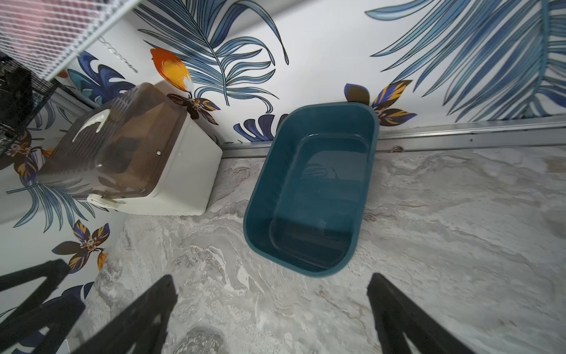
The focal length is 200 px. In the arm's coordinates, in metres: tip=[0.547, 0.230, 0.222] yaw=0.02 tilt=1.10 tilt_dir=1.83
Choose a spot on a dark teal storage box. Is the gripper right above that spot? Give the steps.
Dark teal storage box: pixel (307, 201)
Going straight down, the gripper lands at: (345, 303)
Error right in the picture ≈ -0.037 m
Error up in the picture ≈ 0.142 m
Picture right, in the arm's axes = (cos(yaw), sin(yaw)) = (cos(0.02), sin(0.02)) = (1.000, 0.020)
Picture up, in the arm's axes = (-sin(yaw), cos(yaw)) = (-0.020, 1.000)
Move = error right × picture right + error up × picture up = -0.037 × (1.000, 0.020) + 0.142 × (-0.020, 1.000) = (-0.040, 0.141) m
Goal = tip + move = (0.547, 0.230) + (-0.040, 0.141) = (0.507, 0.371) m
Length of the move = √((-0.040)² + 0.141²) = 0.147 m
Lined up (within 0.02 m)? 0.147 ≥ 0.02, so no
